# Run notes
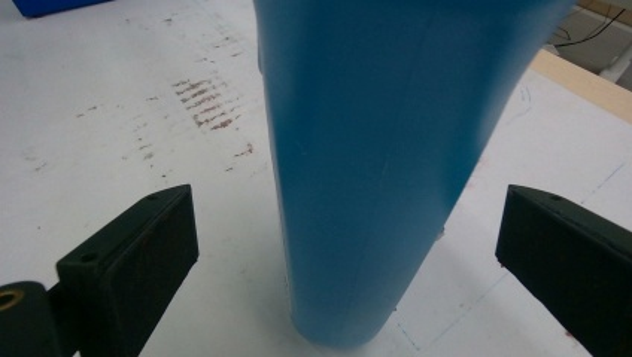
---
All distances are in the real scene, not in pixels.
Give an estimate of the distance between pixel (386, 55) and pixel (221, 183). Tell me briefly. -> Straight line: 182mm.
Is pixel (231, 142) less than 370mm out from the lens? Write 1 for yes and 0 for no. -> 1
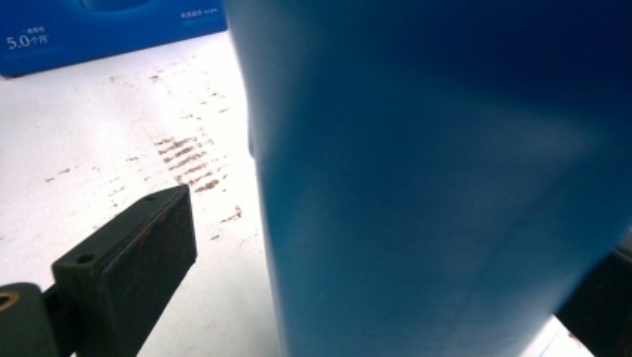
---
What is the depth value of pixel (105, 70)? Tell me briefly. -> 342mm.
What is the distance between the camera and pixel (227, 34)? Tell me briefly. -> About 422mm.
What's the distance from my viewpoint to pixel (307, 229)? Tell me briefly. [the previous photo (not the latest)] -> Around 73mm.
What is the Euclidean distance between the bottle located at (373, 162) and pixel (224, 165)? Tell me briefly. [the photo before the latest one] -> Just about 178mm.
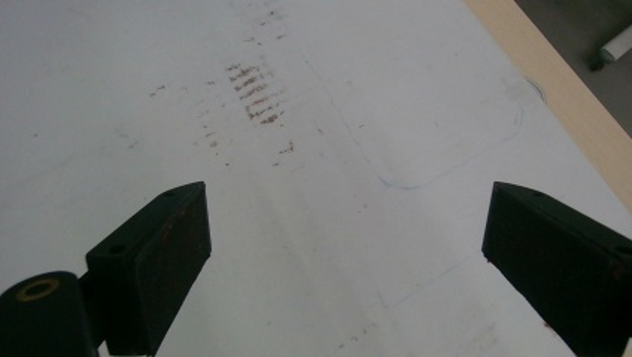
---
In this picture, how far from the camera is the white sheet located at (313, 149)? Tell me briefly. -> That's 294mm.
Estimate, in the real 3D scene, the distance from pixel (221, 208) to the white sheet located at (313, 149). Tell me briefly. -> It's about 96mm.
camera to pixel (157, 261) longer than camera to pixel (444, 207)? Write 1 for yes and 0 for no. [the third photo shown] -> 0
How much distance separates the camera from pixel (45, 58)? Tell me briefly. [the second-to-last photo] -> 331mm, roughly.
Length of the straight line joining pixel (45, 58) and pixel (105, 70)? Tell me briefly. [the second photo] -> About 56mm.
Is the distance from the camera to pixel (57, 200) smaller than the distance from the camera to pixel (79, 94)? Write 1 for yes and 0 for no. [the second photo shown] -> 1
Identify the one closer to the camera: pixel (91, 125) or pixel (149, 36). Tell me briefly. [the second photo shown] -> Pixel (91, 125), it seems.
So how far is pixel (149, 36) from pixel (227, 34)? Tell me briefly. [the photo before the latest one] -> approx 93mm
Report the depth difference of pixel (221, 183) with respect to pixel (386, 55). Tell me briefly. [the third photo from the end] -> Around 167mm deeper.
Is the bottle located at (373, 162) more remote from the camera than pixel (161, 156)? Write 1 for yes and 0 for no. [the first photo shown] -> 0
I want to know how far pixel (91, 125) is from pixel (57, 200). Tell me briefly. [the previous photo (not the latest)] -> Around 86mm.
